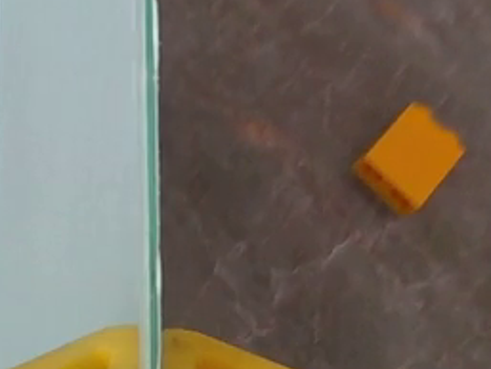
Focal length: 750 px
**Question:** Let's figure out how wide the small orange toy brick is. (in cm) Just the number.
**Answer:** 4.4

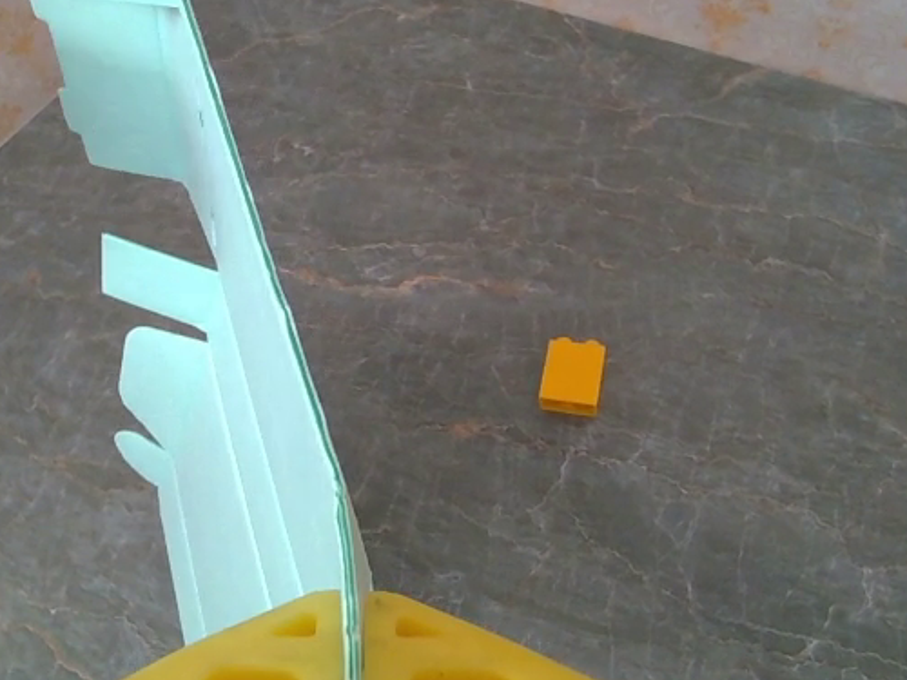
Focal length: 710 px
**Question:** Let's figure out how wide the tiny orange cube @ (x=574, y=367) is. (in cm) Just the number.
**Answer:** 3.2

